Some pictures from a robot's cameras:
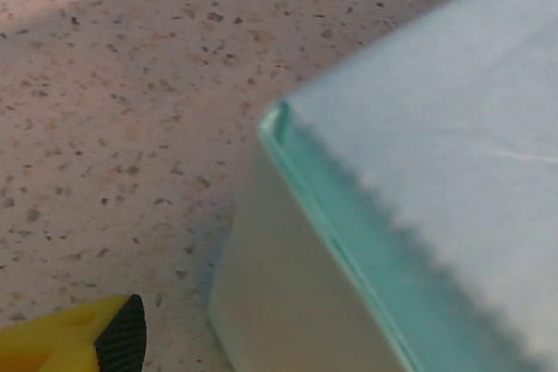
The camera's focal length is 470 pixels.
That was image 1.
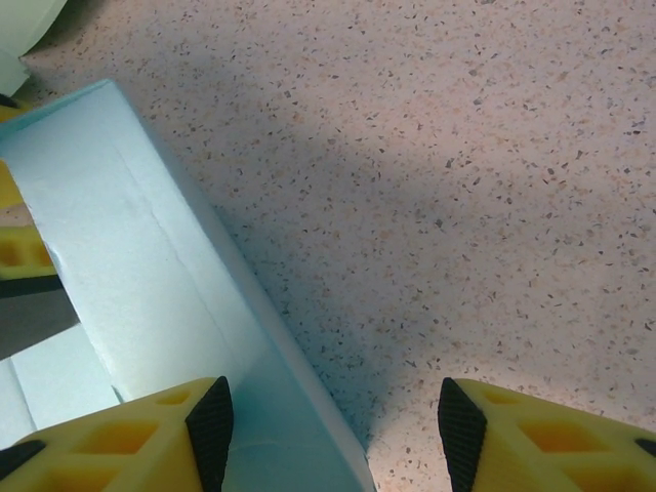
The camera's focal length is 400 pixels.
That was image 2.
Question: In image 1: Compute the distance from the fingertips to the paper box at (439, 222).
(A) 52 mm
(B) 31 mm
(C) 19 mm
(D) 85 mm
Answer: A

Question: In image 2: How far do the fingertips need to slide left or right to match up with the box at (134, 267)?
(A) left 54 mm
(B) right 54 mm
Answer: A

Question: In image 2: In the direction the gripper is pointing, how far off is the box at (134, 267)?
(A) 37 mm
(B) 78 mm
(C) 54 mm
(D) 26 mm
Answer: D

